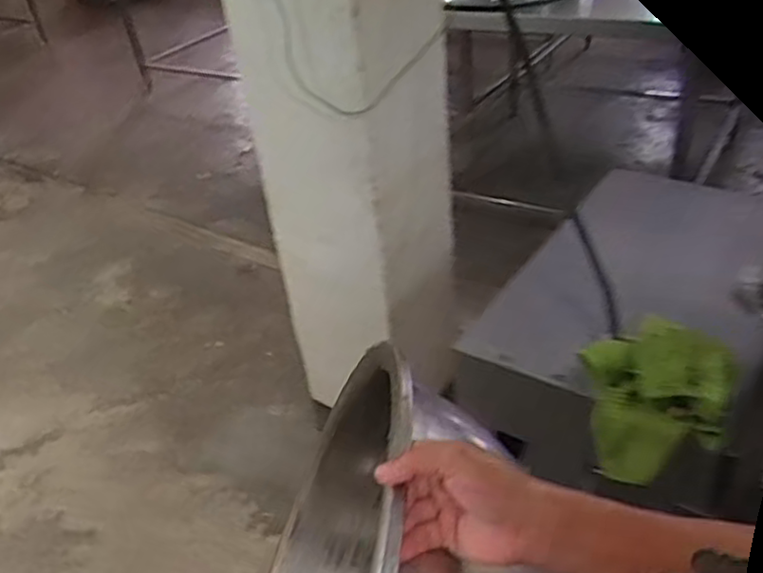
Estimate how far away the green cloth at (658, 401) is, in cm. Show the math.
Edge pixels: (648, 317), (648, 485)
True size ≈ 24.2 cm
Size in pixels = 485 - 317 = 168 px
Focal length ≈ 700 px
Distance = focal length * true size / size in pixels = 700 * 24.2 / 168 = 100.8 cm
